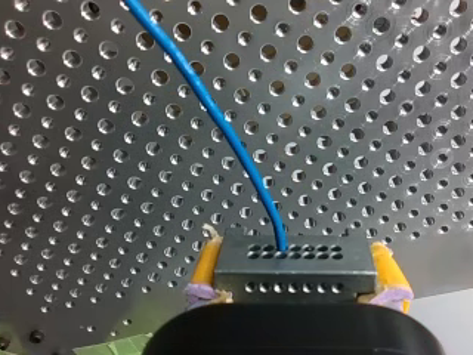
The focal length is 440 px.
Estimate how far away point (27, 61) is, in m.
0.232
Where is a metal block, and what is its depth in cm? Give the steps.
Position in the image: (324, 271)
Edges: (218, 267), (374, 270)
Span in the image = √((374 − 218)² + (270 − 267)²) = 156 px
Physical span ≈ 4.0 cm
Depth = focal length × physical span ÷ span in the image = 440 × 4.0 ÷ 156 = 11.3 cm
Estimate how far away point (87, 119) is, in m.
0.253
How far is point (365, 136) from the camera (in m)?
0.270
